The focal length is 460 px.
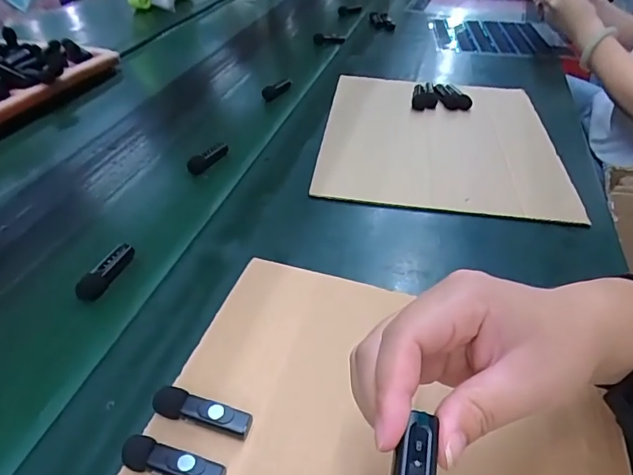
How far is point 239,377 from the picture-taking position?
1.083ft

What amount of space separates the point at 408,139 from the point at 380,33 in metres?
0.351

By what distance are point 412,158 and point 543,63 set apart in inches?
15.37

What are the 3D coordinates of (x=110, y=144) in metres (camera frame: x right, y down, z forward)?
(-0.278, -0.125, 0.625)

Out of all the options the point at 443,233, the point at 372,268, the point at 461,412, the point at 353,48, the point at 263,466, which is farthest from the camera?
the point at 353,48

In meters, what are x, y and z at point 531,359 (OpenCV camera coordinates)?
(0.089, 0.050, 0.192)

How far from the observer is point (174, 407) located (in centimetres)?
30.1

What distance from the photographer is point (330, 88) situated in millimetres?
761

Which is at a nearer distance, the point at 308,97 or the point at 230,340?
the point at 230,340

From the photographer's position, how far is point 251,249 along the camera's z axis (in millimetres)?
442

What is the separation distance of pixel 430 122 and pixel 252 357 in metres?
0.468

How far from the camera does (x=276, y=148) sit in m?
0.609

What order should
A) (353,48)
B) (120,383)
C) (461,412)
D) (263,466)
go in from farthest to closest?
1. (353,48)
2. (120,383)
3. (263,466)
4. (461,412)

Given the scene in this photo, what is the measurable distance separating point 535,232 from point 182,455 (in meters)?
0.385

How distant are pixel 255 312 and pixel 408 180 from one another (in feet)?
1.392

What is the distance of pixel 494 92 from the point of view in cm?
70.4

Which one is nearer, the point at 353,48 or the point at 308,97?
the point at 308,97

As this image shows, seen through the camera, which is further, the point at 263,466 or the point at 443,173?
the point at 443,173

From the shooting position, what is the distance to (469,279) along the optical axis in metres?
0.204

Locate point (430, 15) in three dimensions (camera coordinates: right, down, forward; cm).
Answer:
(26.8, -52.0, 108.7)

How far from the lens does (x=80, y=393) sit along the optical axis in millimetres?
321

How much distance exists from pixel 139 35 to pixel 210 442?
1192mm

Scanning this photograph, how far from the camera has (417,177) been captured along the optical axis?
28.36 inches
